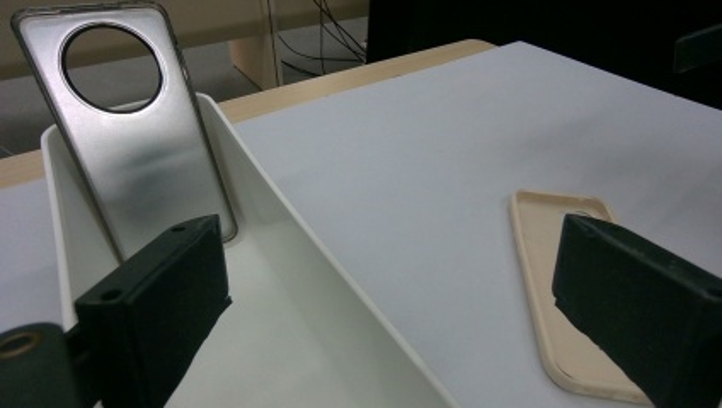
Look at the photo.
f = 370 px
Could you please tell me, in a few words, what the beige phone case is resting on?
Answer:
The pale tabletop
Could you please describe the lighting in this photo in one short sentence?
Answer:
The lighting is rather dim, with dark areas in the background.
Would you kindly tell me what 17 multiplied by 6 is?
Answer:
It is 102
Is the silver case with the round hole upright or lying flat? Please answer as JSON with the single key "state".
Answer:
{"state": "upright"}
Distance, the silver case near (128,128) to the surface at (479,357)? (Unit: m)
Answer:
0.261
